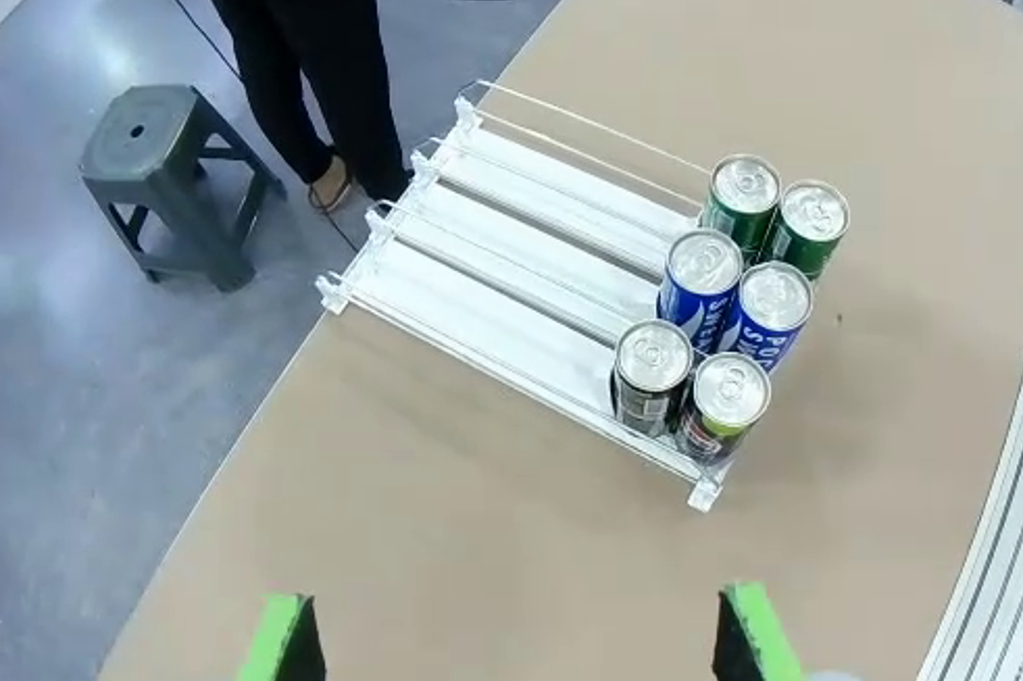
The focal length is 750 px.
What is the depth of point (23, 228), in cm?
186.8
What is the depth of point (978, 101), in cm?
69.4
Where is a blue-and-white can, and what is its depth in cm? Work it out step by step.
Position in the image: (705, 265)
Edge pixels: (665, 279), (733, 297)
Size in pixels = sqrt((733 - 665)**2 + (297 - 279)**2) = 70 px
Real size ~ 4.8 cm
Depth = focal length * real size / size in pixels = 750 * 4.8 / 70 = 51.4 cm
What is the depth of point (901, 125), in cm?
68.7
